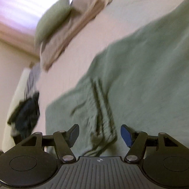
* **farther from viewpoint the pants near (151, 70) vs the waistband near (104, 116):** the waistband
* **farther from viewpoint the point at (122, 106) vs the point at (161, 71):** the point at (122, 106)
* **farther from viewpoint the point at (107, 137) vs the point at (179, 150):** the point at (107, 137)
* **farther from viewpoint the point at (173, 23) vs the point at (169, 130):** the point at (173, 23)
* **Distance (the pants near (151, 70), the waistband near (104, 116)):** 12.5 cm
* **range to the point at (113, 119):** 19.8 cm
